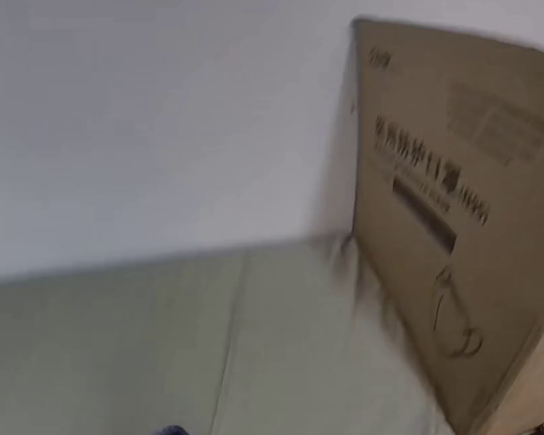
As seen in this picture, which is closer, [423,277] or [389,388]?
[389,388]

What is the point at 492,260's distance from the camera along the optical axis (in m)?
0.433

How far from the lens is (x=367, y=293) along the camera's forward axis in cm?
75.5

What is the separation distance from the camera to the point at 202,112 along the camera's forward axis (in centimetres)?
76.9

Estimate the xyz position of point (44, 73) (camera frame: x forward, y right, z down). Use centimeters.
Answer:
(65.1, -43.2, -31.5)

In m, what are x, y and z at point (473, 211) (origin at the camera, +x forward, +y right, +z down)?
(0.472, 0.266, -0.018)

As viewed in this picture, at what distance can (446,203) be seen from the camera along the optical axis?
53.5 cm

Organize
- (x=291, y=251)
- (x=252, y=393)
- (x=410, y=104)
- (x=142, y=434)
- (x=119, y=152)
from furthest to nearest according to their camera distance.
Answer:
(x=291, y=251)
(x=119, y=152)
(x=410, y=104)
(x=252, y=393)
(x=142, y=434)

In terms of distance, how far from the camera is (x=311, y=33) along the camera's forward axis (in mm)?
739

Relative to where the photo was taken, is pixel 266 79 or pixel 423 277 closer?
pixel 423 277

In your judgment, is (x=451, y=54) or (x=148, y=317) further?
(x=148, y=317)

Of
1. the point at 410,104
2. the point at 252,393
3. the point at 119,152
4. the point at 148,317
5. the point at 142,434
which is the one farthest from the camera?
the point at 119,152

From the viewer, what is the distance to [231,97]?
76.8cm

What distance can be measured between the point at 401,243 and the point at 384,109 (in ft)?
0.798

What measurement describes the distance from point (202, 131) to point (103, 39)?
27.6 cm

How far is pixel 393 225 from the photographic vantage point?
0.714 meters

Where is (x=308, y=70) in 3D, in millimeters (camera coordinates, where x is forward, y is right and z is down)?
(774, 88, -302)

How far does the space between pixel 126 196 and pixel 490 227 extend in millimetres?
702

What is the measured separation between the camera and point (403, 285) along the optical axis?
68.2 centimetres

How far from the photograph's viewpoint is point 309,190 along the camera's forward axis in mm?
900

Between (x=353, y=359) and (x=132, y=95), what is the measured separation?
642 millimetres

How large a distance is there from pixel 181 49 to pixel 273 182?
13.67 inches

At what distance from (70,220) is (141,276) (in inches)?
8.69
